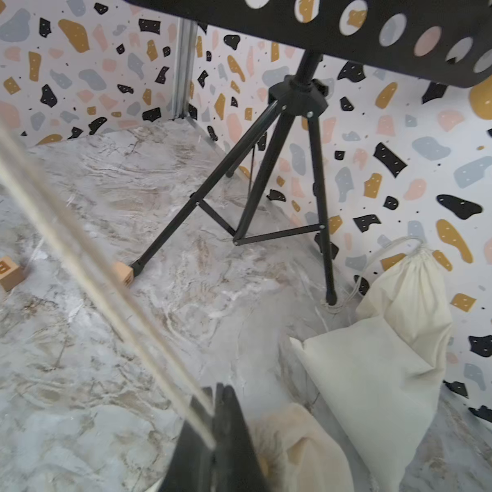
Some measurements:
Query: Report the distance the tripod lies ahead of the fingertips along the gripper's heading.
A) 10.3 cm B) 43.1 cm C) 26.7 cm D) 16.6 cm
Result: C)
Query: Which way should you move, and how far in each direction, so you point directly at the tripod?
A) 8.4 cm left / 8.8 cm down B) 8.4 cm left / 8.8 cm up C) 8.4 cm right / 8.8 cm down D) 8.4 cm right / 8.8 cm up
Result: D)
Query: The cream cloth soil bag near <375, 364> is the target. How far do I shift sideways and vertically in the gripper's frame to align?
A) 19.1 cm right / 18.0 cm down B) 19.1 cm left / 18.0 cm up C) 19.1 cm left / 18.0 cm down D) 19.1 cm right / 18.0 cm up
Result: A)
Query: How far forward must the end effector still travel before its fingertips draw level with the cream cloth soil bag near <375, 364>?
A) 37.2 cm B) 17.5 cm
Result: B)
